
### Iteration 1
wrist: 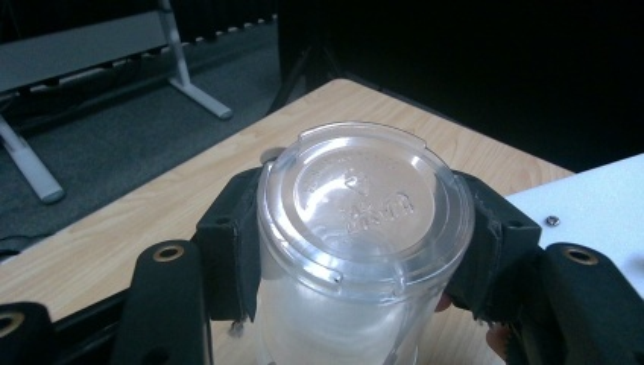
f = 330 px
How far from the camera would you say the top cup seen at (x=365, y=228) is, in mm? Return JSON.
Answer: {"result_mm": 78}
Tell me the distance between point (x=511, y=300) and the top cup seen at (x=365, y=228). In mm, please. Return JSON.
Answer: {"result_mm": 38}
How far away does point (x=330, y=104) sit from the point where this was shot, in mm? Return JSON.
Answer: {"result_mm": 556}

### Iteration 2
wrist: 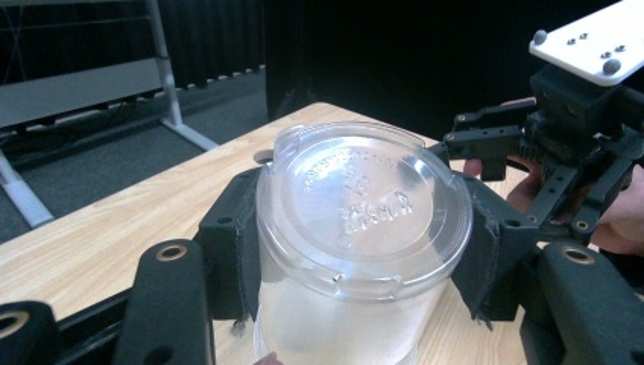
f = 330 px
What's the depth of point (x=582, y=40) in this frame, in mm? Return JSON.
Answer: {"result_mm": 171}
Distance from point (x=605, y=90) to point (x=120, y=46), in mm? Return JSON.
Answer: {"result_mm": 2078}
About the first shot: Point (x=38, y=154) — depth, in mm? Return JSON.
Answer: {"result_mm": 1320}

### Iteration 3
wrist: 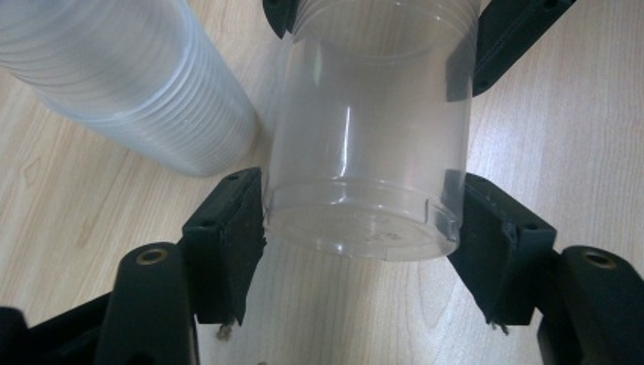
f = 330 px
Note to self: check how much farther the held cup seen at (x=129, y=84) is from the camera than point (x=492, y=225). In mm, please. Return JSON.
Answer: {"result_mm": 43}
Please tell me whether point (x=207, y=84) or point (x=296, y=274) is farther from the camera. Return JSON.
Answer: {"result": "point (x=296, y=274)"}
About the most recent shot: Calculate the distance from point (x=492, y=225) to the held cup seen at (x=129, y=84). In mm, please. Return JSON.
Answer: {"result_mm": 127}
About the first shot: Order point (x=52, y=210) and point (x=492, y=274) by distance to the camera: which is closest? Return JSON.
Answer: {"result": "point (x=492, y=274)"}
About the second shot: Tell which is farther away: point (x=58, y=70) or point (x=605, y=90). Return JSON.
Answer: {"result": "point (x=58, y=70)"}
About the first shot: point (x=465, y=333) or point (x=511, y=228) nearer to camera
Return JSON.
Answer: {"result": "point (x=511, y=228)"}
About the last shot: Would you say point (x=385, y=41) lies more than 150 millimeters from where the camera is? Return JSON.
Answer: {"result": false}
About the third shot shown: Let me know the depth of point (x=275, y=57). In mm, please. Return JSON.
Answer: {"result_mm": 231}
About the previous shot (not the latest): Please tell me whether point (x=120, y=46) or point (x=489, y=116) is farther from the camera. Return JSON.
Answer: {"result": "point (x=120, y=46)"}
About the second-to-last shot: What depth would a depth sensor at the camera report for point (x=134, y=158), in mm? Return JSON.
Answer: {"result_mm": 1564}
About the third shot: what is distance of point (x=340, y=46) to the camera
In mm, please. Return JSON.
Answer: {"result_mm": 73}
